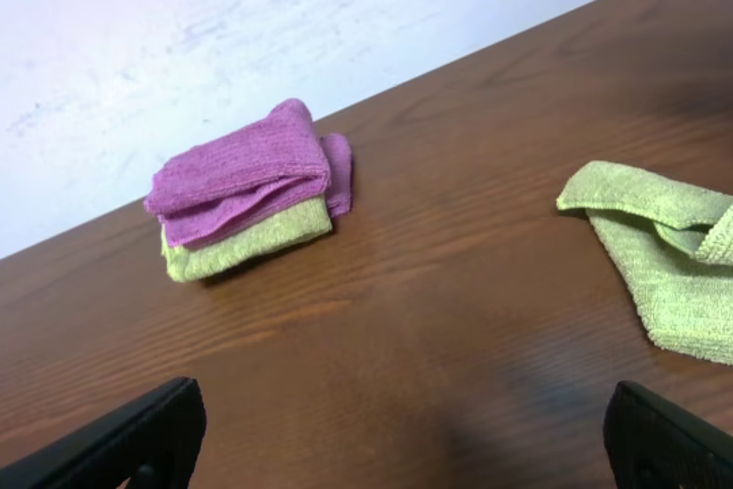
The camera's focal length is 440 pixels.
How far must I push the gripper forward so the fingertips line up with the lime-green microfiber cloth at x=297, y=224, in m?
Estimated 0.275 m.
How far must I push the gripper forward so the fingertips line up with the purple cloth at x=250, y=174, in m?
Estimated 0.273 m.
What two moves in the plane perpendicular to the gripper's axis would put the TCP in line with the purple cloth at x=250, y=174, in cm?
Aligning the claw with the purple cloth at x=250, y=174 in gripper coordinates takes 12.1 cm to the left and 3.3 cm down.
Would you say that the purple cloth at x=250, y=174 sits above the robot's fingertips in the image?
Yes.
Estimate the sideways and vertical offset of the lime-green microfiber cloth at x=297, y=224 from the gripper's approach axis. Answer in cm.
Go 8.7 cm to the left and 7.8 cm down.
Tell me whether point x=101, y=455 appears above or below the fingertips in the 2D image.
In the 2D image, point x=101, y=455 is below the fingertips.
